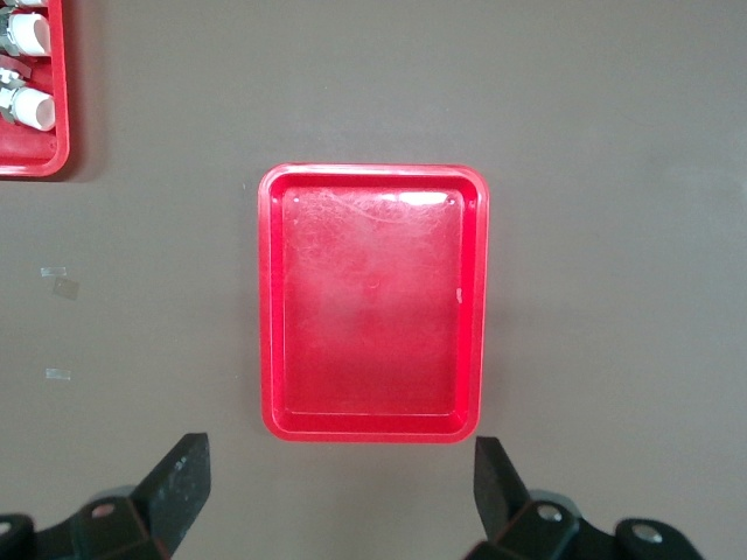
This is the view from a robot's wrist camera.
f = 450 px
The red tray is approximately 26.5 cm in width.
